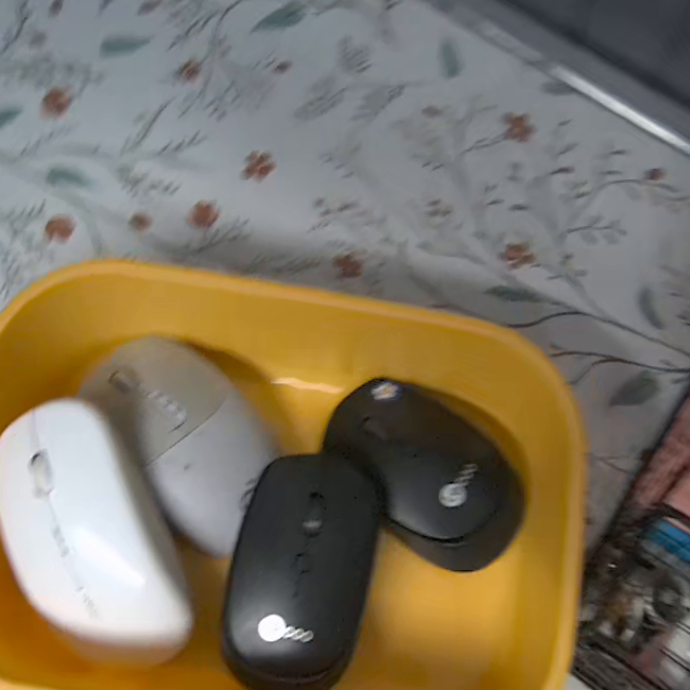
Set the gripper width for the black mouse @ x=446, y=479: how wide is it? 0.052 m
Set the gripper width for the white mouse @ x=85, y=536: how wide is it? 0.059 m
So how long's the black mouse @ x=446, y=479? 0.094 m
